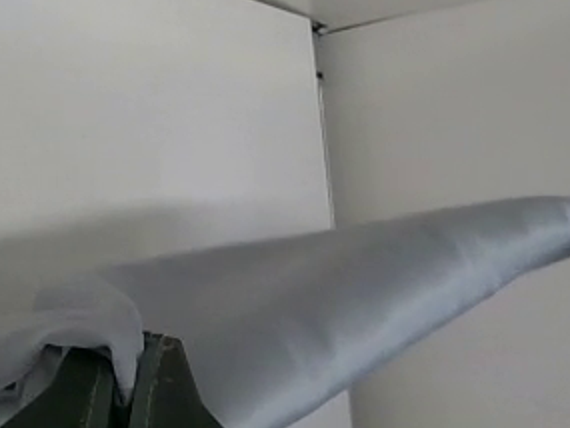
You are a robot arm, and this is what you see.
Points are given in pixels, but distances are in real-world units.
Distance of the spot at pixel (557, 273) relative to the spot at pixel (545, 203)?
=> 52.2cm or so.
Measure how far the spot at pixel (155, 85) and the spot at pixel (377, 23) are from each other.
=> roughly 40.7cm
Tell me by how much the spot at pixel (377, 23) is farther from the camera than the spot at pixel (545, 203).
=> Something like 58.3cm.
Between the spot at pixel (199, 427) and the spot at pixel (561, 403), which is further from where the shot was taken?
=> The spot at pixel (561, 403), it's more distant.
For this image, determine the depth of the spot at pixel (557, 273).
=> The camera is 93.0cm from the spot at pixel (557, 273).
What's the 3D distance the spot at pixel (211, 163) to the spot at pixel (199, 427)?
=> My estimate is 68.4cm.
